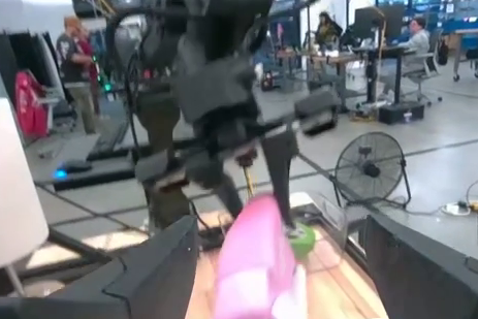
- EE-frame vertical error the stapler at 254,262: down: 4.9 cm
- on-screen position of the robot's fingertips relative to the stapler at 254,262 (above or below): above
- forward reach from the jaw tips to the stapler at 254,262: 5.0 cm
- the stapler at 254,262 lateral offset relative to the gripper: left: 0.9 cm
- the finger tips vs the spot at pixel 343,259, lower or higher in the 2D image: higher
